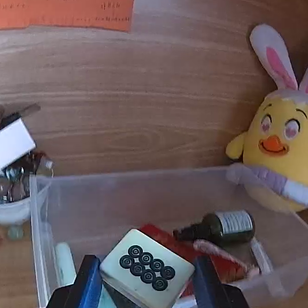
Does the cream mahjong tile located at <147, 271> fit in 2 inches of space side to side? (Y/N)
Y
Can you tell how far the cream mahjong tile located at <147, 271> is from the camera, in inches? Digits only.
4.6
Can you tell how far the yellow chick plush located at <293, 156> is from the camera, in inches? Digits only.
13.2
How far into the scene is the dark small bottle located at <224, 226>, counting from the camera, in inches? Digits only.
11.6
